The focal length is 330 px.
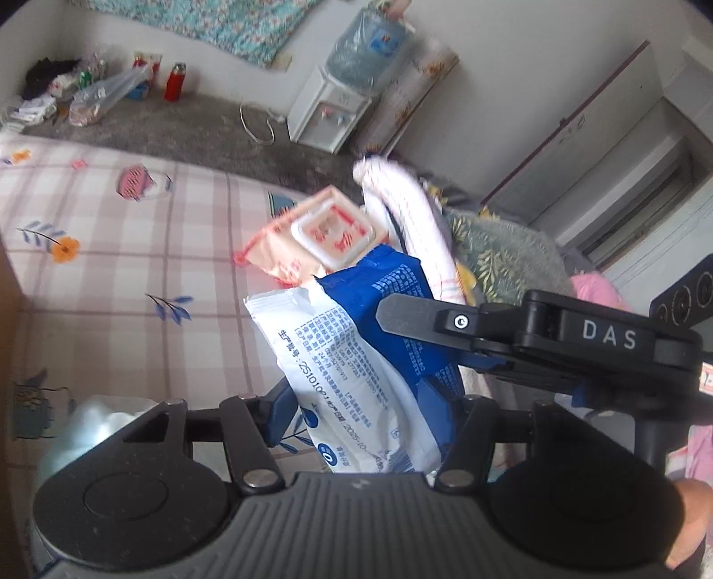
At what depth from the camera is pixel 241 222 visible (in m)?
0.392

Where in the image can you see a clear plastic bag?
(98, 427)

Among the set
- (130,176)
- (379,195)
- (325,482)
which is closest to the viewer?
(325,482)

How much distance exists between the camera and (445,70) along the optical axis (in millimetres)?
1338

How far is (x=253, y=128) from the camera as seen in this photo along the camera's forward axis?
1378 millimetres

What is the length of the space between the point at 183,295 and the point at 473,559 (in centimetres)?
33.1

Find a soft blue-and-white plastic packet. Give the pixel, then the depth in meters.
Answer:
(338, 348), 0.132 meters

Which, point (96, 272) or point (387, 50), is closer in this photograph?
point (96, 272)

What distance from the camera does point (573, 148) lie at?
190.8 cm

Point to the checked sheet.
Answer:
(133,276)

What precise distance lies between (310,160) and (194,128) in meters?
0.571

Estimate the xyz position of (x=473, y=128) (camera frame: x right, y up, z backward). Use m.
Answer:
(0.695, 1.067, -1.755)

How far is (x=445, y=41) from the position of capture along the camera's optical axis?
4.110 ft

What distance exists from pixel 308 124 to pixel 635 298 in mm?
2493

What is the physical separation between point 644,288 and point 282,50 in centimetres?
277.5

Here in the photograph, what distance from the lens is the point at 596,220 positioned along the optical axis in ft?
8.911

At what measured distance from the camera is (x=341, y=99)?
133.7 cm

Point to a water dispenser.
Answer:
(329,111)

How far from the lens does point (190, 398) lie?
10.07 inches

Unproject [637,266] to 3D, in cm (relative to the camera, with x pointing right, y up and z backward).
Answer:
(212.7, 28.2, -188.1)

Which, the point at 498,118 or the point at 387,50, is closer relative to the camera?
the point at 387,50
